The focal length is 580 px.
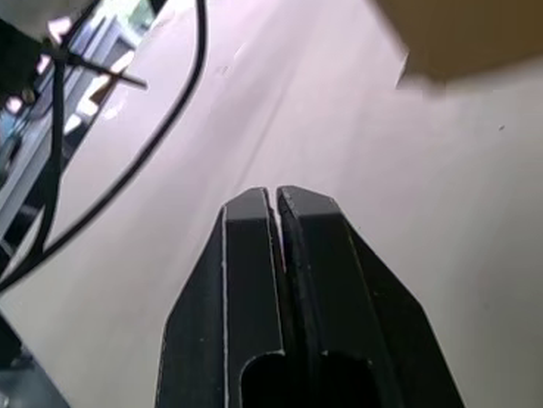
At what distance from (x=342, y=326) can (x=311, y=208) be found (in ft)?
0.069

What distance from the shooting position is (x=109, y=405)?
309mm

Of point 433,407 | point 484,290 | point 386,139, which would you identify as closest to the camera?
point 433,407

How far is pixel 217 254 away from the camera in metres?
0.076

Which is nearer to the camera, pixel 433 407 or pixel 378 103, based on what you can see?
pixel 433 407

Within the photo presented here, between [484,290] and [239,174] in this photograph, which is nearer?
[484,290]

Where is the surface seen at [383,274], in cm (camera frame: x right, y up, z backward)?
(1.4, -0.9, -7.4)

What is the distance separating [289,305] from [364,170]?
0.619 ft

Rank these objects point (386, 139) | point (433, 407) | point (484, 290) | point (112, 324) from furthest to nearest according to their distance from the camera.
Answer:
point (112, 324)
point (386, 139)
point (484, 290)
point (433, 407)

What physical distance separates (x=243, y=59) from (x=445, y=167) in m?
0.235

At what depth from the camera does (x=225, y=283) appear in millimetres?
71

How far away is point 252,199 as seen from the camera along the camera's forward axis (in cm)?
8.5

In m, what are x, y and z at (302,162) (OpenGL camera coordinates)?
(0.015, 0.021, -0.295)

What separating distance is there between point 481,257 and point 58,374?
0.287 metres

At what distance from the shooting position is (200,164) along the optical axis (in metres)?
0.381

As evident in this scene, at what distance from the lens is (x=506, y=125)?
206mm

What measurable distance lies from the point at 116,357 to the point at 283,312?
0.287 m

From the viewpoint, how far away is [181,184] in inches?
15.14

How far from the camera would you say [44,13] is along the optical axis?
250 mm

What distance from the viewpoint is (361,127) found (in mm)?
272

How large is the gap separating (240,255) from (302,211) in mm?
12

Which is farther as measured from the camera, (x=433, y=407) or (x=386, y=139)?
(x=386, y=139)

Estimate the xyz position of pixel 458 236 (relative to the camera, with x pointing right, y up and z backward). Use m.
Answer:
(0.062, -0.010, -0.200)
